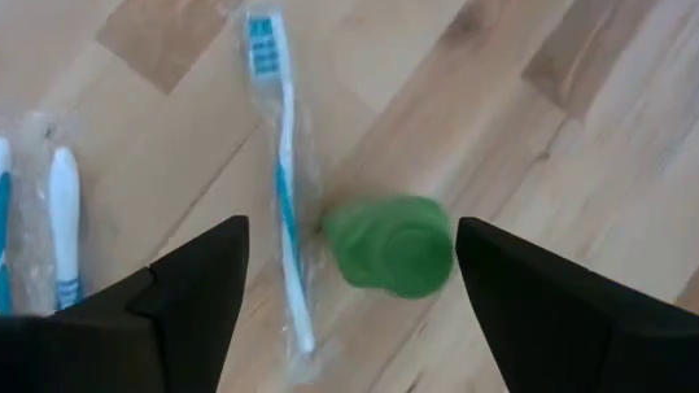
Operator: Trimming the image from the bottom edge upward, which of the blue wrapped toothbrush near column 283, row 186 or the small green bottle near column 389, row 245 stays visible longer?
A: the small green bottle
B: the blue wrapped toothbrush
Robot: B
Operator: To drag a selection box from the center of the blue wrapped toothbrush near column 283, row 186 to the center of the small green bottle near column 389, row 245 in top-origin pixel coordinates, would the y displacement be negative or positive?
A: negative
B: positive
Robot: B
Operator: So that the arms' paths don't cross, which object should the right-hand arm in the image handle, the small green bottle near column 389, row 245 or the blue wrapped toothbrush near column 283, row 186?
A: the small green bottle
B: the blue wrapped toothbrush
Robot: A
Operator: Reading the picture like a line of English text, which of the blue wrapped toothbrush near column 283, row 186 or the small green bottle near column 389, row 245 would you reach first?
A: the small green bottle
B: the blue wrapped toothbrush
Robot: B
